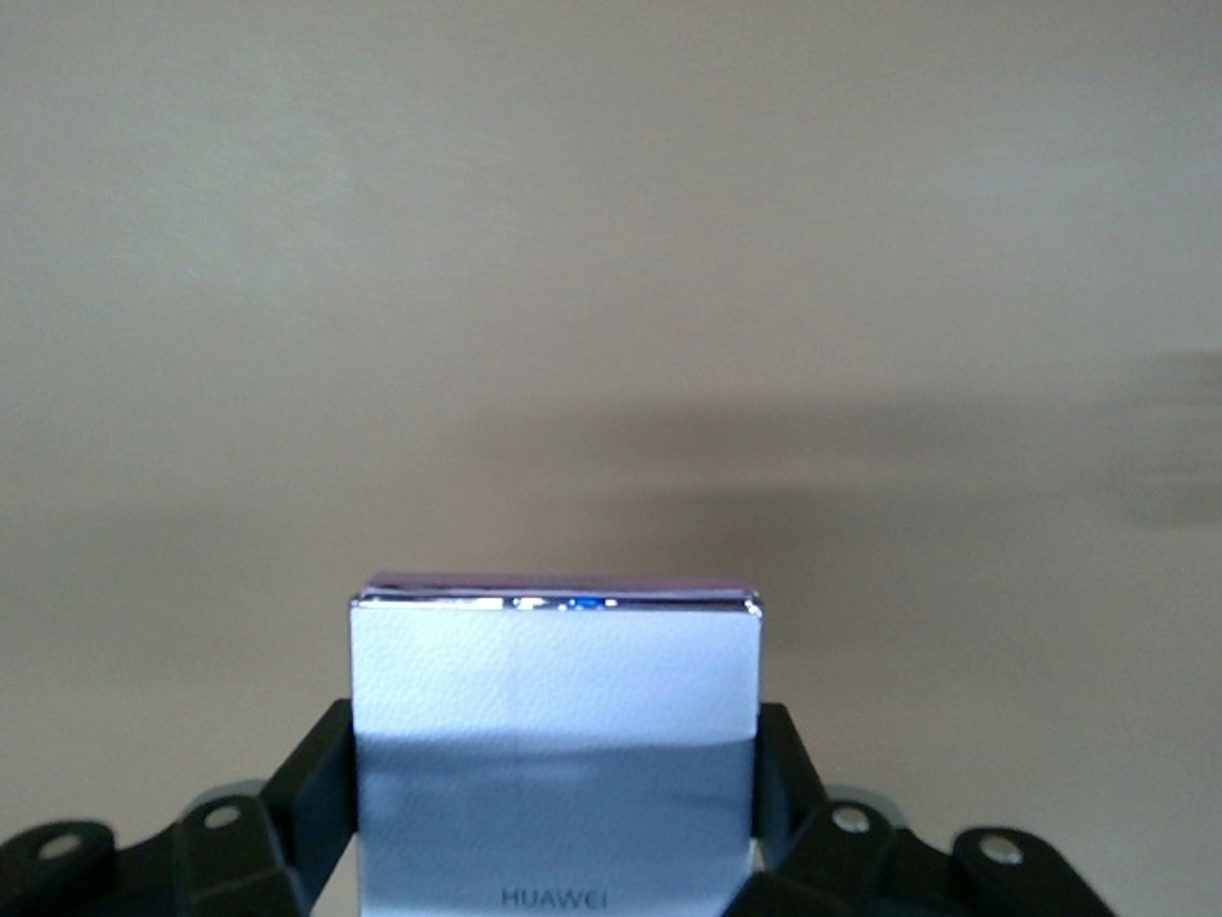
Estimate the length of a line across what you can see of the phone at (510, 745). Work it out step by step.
Real size ≈ 7.3 cm
Endpoints: (358, 745), (753, 745)
Size in pixels = 753 - 358 = 395 px
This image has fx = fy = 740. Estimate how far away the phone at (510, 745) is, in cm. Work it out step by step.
Depth = focal length × real size / size in pixels = 740 × 7.3 / 395 = 13.7 cm
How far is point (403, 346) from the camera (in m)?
0.38
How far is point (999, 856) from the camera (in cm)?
9.7
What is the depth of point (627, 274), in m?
0.38
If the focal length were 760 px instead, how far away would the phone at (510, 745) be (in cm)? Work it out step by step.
Depth = focal length × real size / size in pixels = 760 × 7.3 / 395 = 14.0 cm
